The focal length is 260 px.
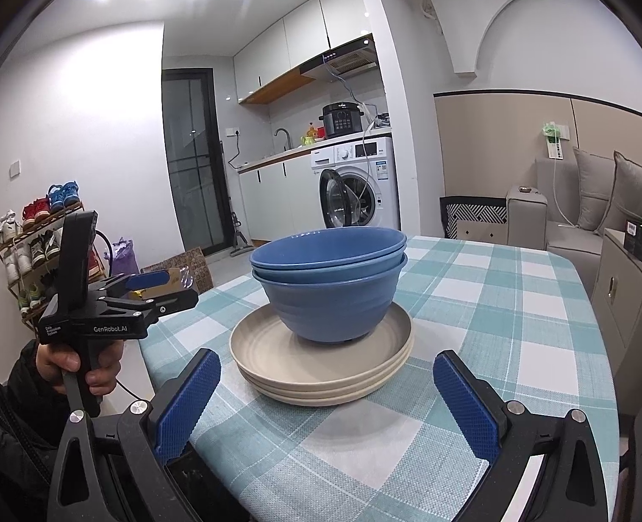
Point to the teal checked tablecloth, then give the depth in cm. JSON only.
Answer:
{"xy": [506, 309], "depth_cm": 29.4}

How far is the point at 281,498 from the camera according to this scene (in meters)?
0.121

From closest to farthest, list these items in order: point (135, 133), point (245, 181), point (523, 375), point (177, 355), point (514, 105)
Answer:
point (523, 375) < point (177, 355) < point (514, 105) < point (135, 133) < point (245, 181)

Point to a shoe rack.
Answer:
[31,241]

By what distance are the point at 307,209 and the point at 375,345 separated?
189.2 centimetres

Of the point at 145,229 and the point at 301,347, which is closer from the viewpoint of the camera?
the point at 301,347

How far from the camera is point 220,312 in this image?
422 mm

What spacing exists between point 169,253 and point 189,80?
1.923 meters

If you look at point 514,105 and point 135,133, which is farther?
point 135,133

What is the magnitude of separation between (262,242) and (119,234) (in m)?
1.542

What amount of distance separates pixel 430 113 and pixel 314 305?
69.79 inches

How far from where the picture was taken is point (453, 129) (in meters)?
1.499

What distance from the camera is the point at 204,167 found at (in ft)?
7.717

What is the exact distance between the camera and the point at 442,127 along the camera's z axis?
1.549 m

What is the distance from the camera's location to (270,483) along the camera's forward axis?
5.27 inches

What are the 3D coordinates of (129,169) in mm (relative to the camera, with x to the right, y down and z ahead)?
(-1310, -650, 1333)

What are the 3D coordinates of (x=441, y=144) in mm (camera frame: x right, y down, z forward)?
(863, -860, 1606)

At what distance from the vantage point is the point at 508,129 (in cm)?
121.0

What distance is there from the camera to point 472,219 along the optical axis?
1613mm
